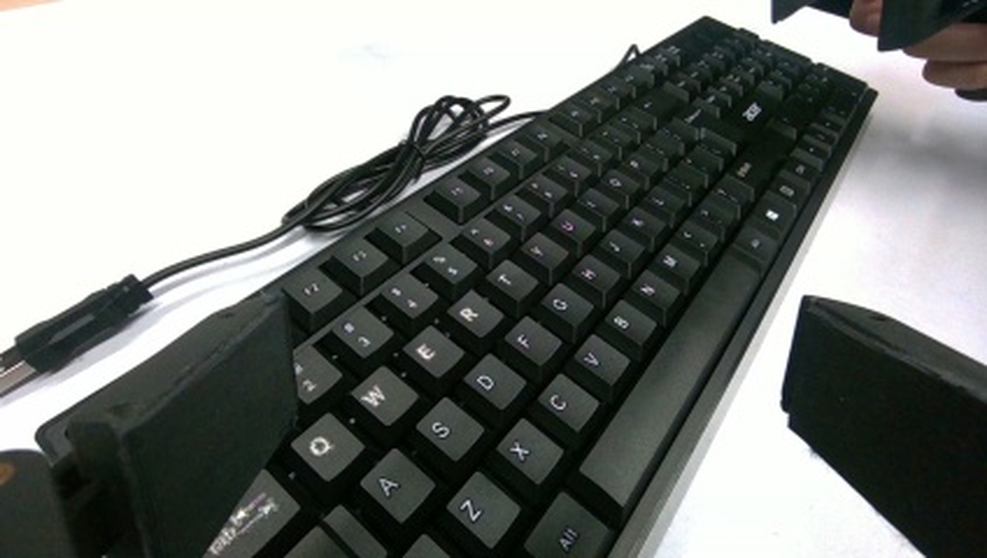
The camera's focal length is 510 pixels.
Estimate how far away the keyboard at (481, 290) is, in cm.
16.7
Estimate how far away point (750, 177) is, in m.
0.233
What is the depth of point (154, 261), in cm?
18.1
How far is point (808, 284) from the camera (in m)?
0.215
